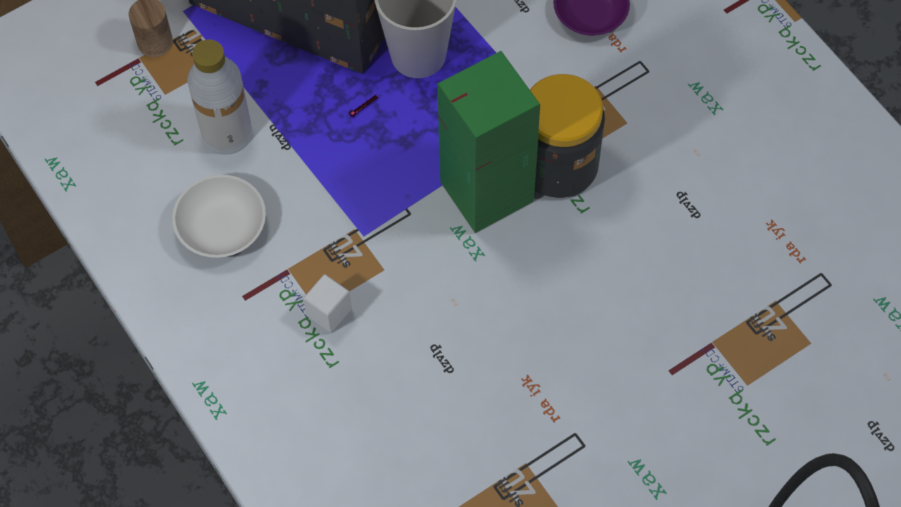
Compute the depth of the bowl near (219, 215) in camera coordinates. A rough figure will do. 1.8m
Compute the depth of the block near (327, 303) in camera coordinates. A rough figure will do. 1.7m
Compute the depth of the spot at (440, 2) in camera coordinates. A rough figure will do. 1.8m
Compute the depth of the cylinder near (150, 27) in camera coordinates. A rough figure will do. 1.8m
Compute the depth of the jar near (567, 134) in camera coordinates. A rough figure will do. 1.7m
